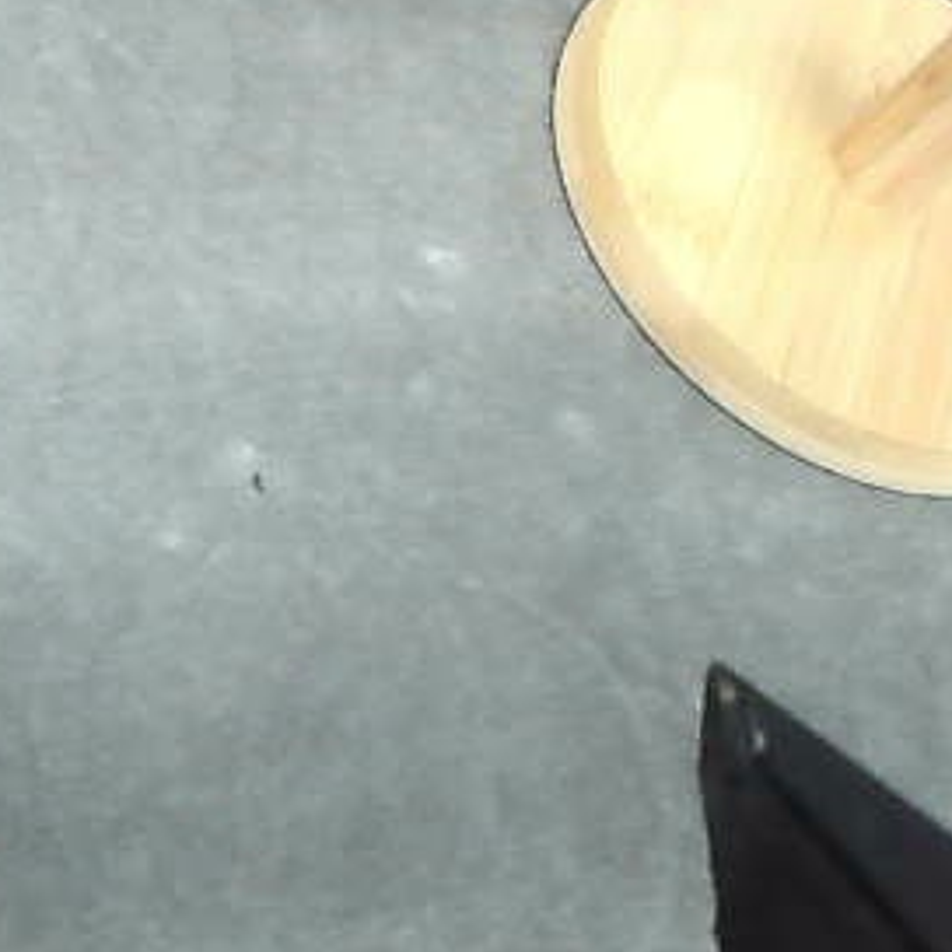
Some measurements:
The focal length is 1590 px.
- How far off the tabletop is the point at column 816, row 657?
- 0 mm.
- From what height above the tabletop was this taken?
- 260 mm.
